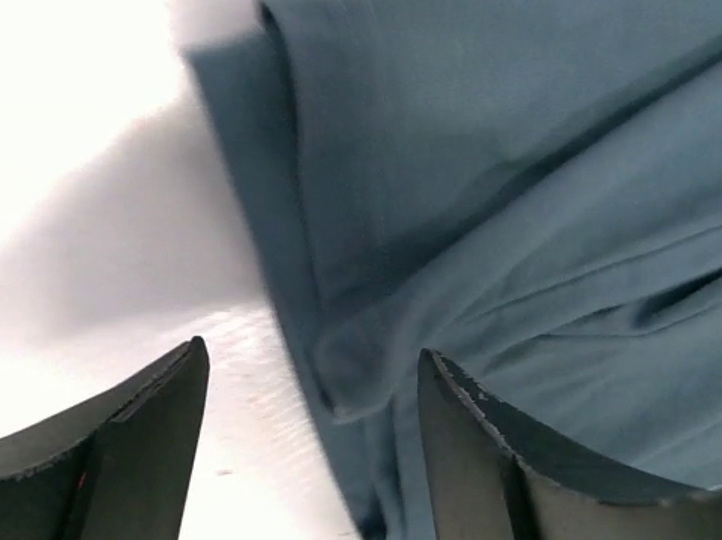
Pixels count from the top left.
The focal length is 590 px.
Query: Quick one: fingertip distance to the t-shirt near (x=523, y=155)? Reply in plain English.
Result: The separation between the fingertips and the t-shirt near (x=523, y=155) measures 84 mm.
